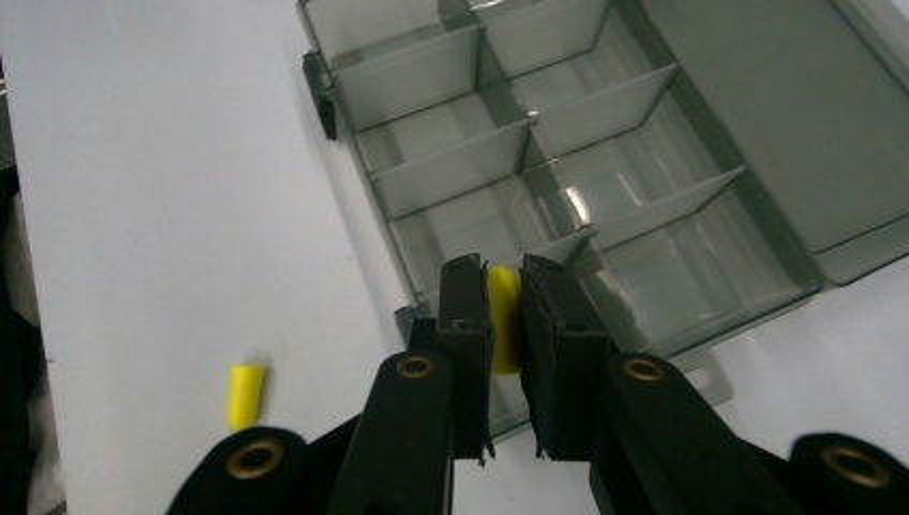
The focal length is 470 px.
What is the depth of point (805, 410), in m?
0.18
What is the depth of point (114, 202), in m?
0.21
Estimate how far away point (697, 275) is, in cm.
19.7
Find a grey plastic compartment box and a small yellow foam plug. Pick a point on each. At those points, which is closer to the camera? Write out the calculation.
Grey plastic compartment box: at (657, 142), depth ≈ 21.5 cm
Small yellow foam plug: at (502, 282), depth ≈ 9.6 cm
Comparison: 9.6 < 21.5
Answer: small yellow foam plug
